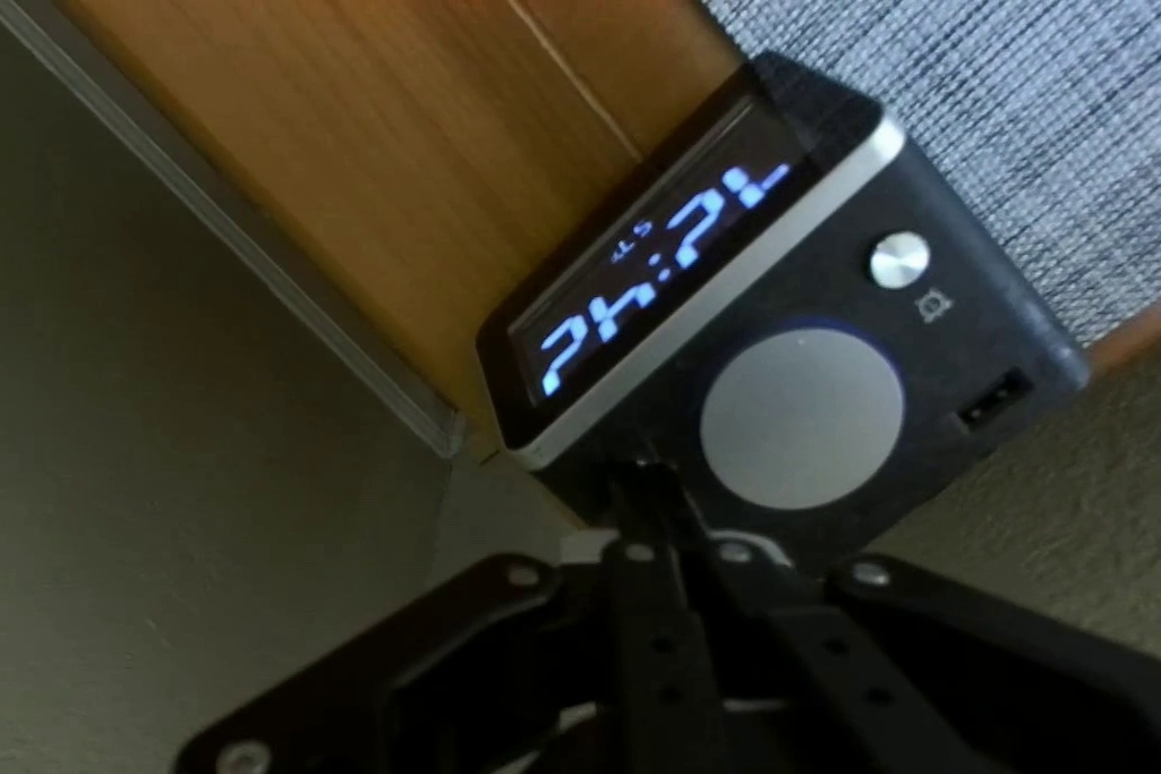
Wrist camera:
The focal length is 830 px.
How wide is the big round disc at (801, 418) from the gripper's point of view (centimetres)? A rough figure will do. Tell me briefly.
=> The big round disc at (801, 418) is roughly 4 cm across.
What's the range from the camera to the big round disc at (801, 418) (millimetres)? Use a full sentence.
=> The estimated depth of the big round disc at (801, 418) from the camera is 165 mm.
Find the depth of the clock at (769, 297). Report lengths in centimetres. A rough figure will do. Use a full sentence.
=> The clock at (769, 297) lies at roughly 16 cm from the camera.
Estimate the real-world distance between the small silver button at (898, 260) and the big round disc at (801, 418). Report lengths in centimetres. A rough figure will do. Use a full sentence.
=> Going straight from the small silver button at (898, 260) to the big round disc at (801, 418) covers 3 cm.
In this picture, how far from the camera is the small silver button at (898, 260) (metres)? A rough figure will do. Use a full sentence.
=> From where the picture was taken, the small silver button at (898, 260) is about 0.15 m away.
